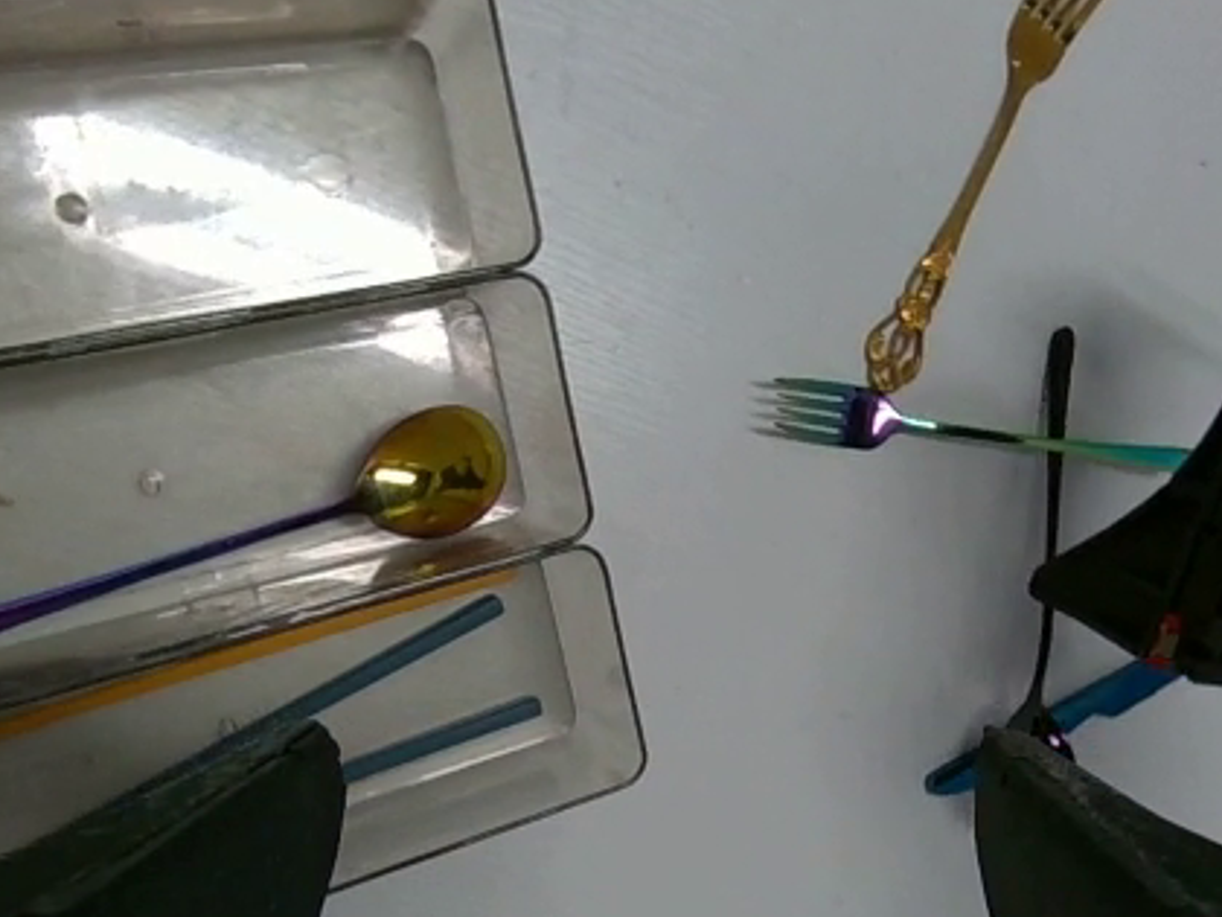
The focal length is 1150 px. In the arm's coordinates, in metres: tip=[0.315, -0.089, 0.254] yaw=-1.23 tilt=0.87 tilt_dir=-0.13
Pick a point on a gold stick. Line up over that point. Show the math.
Gold stick: pixel (164, 676)
Spot straight below the gripper: (321, 583)
Offset right in the image ≈ -0.048 m
Offset up in the image ≈ -0.027 m
Image right, in the arm's axes = (cos(yaw), sin(yaw)) = (cos(-1.23), sin(-1.23)) = (0.334, -0.942)
Image up, in the arm's axes = (-sin(yaw), cos(yaw)) = (0.942, 0.334)
Move = offset right × image right + offset up × image up = -0.048 × (0.334, -0.942) + (-0.027) × (0.942, 0.334) = (-0.041, 0.036) m
Target = tip + move = (0.315, -0.089) + (-0.041, 0.036) = (0.274, -0.053) m
Distance to move = √((-0.041)² + 0.036²) = 0.055 m
Lined up before moving (within 0.02 m)? 0.055 ≥ 0.02, so no
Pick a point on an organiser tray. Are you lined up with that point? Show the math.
Organiser tray: pixel (528, 234)
Spot straight below the gripper: (321, 583)
Offset right in the image ≈ 0.067 m
Offset up in the image ≈ 0.111 m
Image right, in the arm's axes = (cos(yaw), sin(yaw)) = (cos(-1.23), sin(-1.23)) = (0.334, -0.942)
Image up, in the arm's axes = (-sin(yaw), cos(yaw)) = (0.942, 0.334)
Move = offset right × image right + offset up × image up = 0.067 × (0.334, -0.942) + 0.111 × (0.942, 0.334) = (0.127, -0.026) m
Target = tip + move = (0.315, -0.089) + (0.127, -0.026) = (0.442, -0.115) m
Distance to move = √(0.127² + (-0.026)²) = 0.130 m
Lined up (within 0.02 m)? 0.130 ≥ 0.02, so no
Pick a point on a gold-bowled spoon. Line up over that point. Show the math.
Gold-bowled spoon: pixel (432, 473)
Spot straight below the gripper: (321, 583)
Offset right in the image ≈ 0.034 m
Offset up in the image ≈ 0.035 m
Image right, in the arm's axes = (cos(yaw), sin(yaw)) = (cos(-1.23), sin(-1.23)) = (0.334, -0.942)
Image up, in the arm's axes = (-sin(yaw), cos(yaw)) = (0.942, 0.334)
Move = offset right × image right + offset up × image up = 0.034 × (0.334, -0.942) + 0.035 × (0.942, 0.334) = (0.044, -0.020) m
Target = tip + move = (0.315, -0.089) + (0.044, -0.020) = (0.359, -0.109) m
Distance to move = √(0.044² + (-0.020)²) = 0.048 m
Lined up before moving (within 0.02 m)? 0.048 ≥ 0.02, so no
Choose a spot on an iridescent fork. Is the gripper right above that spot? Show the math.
Iridescent fork: pixel (949, 432)
Spot straight below the gripper: (321, 583)
Offset right in the image ≈ 0.243 m
Offset up in the image ≈ 0.051 m
Image right, in the arm's axes = (cos(yaw), sin(yaw)) = (cos(-1.23), sin(-1.23)) = (0.334, -0.942)
Image up, in the arm's axes = (-sin(yaw), cos(yaw)) = (0.942, 0.334)
Move = offset right × image right + offset up × image up = 0.243 × (0.334, -0.942) + 0.051 × (0.942, 0.334) = (0.129, -0.212) m
Target = tip + move = (0.315, -0.089) + (0.129, -0.212) = (0.444, -0.301) m
Distance to move = √(0.129² + (-0.212)²) = 0.248 m
Lined up (within 0.02 m)? 0.248 ≥ 0.02, so no
